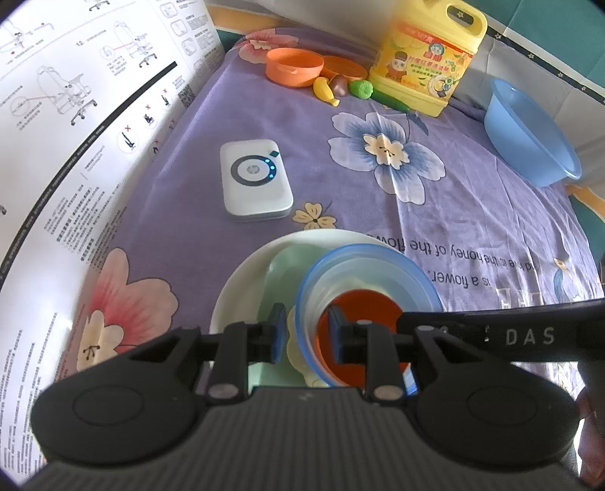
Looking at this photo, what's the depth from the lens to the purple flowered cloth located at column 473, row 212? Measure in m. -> It's about 0.320 m away.
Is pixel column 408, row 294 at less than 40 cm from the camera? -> yes
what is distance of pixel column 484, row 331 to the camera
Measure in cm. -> The depth is 9.1 cm.
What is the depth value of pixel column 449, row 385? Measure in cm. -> The camera is 5.8 cm from pixel column 449, row 385.
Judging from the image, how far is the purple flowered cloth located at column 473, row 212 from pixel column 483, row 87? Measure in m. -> About 0.379 m, straight-line.
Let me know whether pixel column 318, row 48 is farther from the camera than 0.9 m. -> no
